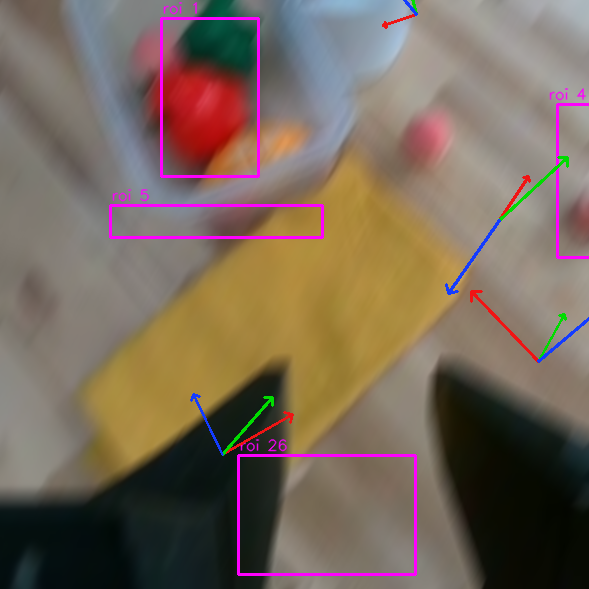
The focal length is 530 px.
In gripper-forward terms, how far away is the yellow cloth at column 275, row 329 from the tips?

Roughly 20.4 cm.

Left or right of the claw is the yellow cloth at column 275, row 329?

Left.

